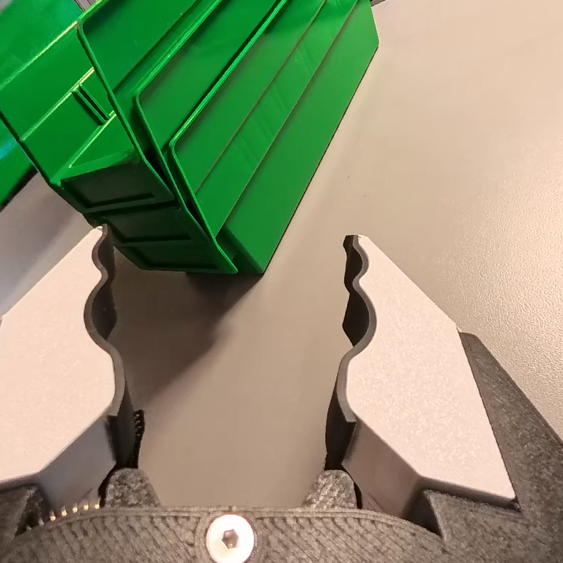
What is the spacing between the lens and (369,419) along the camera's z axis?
0.07 meters

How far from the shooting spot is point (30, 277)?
447 mm

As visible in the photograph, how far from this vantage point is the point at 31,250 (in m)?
0.51

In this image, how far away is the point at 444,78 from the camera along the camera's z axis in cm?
28.6

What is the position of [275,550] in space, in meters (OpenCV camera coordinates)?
(-0.001, 0.033, 0.051)

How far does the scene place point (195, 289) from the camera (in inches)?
10.79

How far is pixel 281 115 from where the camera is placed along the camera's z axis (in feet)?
0.81

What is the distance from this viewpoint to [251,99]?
0.727ft

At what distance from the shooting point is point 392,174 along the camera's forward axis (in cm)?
25.0

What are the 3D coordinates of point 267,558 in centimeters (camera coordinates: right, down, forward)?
(-0.2, 3.4, 5.1)

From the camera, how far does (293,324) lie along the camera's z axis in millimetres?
214

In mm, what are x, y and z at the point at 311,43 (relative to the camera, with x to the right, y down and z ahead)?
(18, -161, 266)
